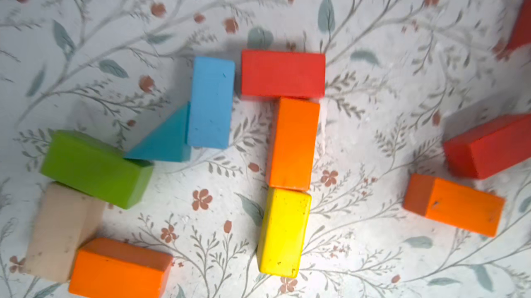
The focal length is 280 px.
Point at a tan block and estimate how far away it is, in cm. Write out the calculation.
Position in the image: (70, 213)
Edge pixels: (45, 278), (78, 191)
Apparent size = √((78 - 45)² + (278 - 191)²) = 93 px
True size ≈ 5.9 cm
Distance from the camera = focal length × true size / apparent size = 280 × 5.9 / 93 = 17.8 cm
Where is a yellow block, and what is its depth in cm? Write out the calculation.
Position in the image: (279, 251)
Edge pixels: (262, 229), (304, 236)
Apparent size = √((304 - 262)² + (236 - 229)²) = 43 px
True size ≈ 3.0 cm
Distance from the camera = focal length × true size / apparent size = 280 × 3.0 / 43 = 19.5 cm
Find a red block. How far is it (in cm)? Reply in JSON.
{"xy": [505, 141], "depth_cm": 20.7}
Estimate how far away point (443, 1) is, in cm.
22.7
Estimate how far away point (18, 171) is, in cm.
20.6
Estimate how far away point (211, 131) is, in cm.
18.9
